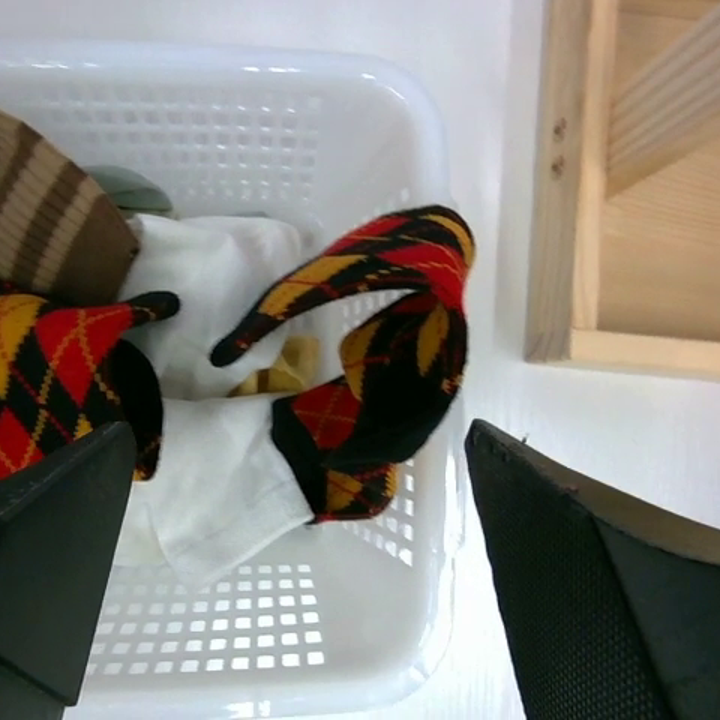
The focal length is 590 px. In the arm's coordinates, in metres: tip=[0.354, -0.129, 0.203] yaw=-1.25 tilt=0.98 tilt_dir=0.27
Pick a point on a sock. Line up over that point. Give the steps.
Sock: at (426, 240)
Spot straight below the gripper: (276, 431)
Offset right in the image: about 0.044 m
Offset up in the image: about 0.061 m
Image right, in the arm's axes = (cos(yaw), sin(yaw)) = (cos(-1.25), sin(-1.25)) = (0.315, -0.949)
Image up, in the arm's axes = (-sin(yaw), cos(yaw)) = (0.949, 0.315)
Move = offset right * image right + offset up * image up = 0.044 * (0.315, -0.949) + 0.061 * (0.949, 0.315) = (0.072, -0.023) m
Target = tip + move = (0.354, -0.129) + (0.072, -0.023) = (0.426, -0.152) m
Length of the move = sqrt(0.072^2 + (-0.023)^2) = 0.076 m
Lined up already (within 0.02 m)? 0.076 >= 0.02, so no
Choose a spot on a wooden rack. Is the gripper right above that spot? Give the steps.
Wooden rack: at (647, 273)
Spot straight below the gripper: (276, 431)
Offset right in the image: about 0.220 m
Offset up in the image: about 0.092 m
Image right, in the arm's axes = (cos(yaw), sin(yaw)) = (cos(-1.25), sin(-1.25)) = (0.315, -0.949)
Image up, in the arm's axes = (-sin(yaw), cos(yaw)) = (0.949, 0.315)
Move = offset right * image right + offset up * image up = 0.220 * (0.315, -0.949) + 0.092 * (0.949, 0.315) = (0.157, -0.180) m
Target = tip + move = (0.354, -0.129) + (0.157, -0.180) = (0.511, -0.309) m
Length of the move = sqrt(0.157^2 + (-0.180)^2) = 0.239 m
Lined up (within 0.02 m)? 0.239 >= 0.02, so no
